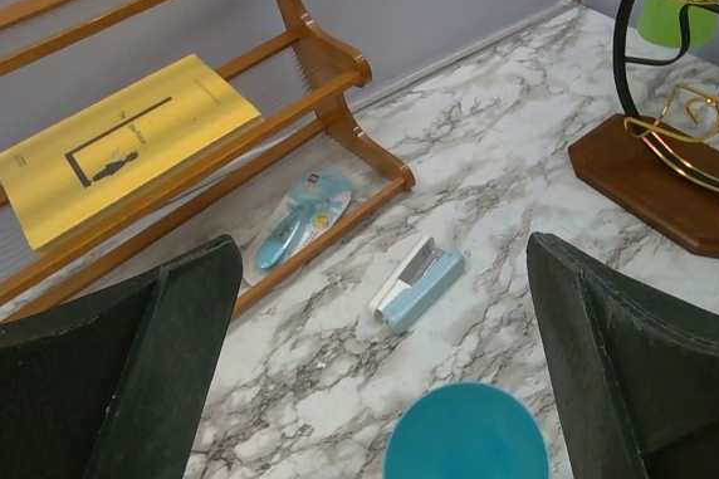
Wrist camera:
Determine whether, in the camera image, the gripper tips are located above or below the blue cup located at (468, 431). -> Above
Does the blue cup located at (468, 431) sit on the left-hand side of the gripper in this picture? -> No
